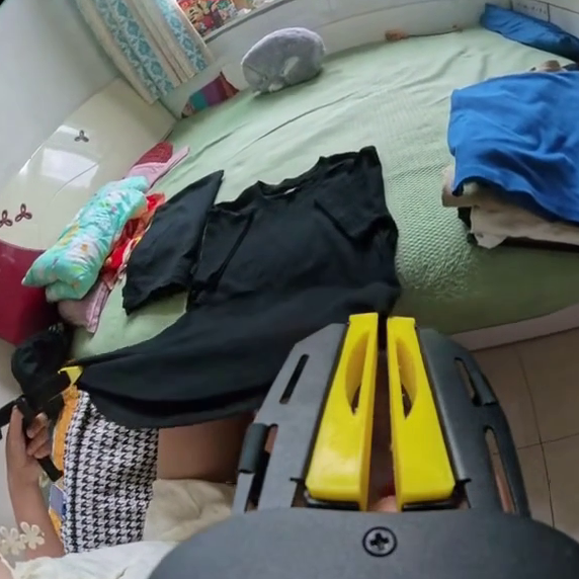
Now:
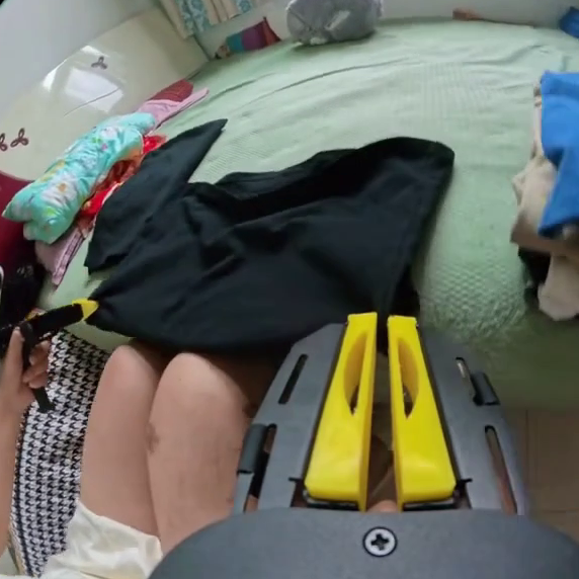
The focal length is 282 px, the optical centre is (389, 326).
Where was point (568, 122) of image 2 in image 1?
[461, 129]
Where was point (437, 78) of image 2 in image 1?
[384, 106]
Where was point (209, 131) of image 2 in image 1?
[211, 181]
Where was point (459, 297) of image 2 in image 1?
[427, 251]
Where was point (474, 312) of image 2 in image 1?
[438, 257]
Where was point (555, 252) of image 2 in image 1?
[471, 205]
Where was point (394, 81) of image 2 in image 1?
[351, 116]
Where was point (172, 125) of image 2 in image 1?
[166, 183]
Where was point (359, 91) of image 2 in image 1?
[327, 130]
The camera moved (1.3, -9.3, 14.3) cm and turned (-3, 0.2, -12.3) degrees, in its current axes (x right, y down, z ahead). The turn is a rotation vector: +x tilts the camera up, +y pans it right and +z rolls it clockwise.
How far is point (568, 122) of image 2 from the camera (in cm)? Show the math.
Same point in image 1: (461, 129)
Lens distortion: too large to triangulate
Depth by eye ≈ 15.7 cm
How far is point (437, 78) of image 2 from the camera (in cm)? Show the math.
Same point in image 1: (384, 106)
Lens distortion: too large to triangulate
Depth by eye ≈ 45.6 cm
